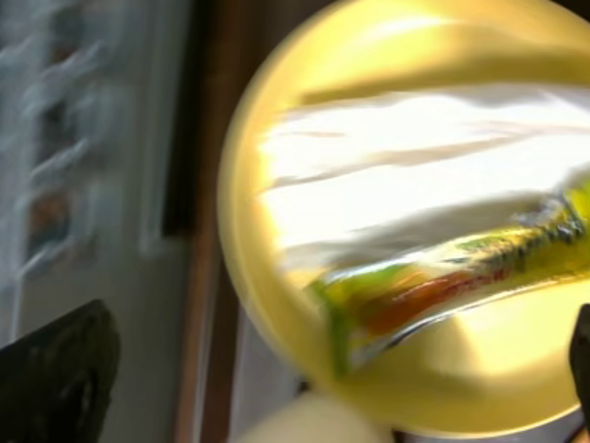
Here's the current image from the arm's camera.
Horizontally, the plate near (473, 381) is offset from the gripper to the right.
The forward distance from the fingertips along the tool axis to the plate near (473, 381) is 8.4 centimetres.
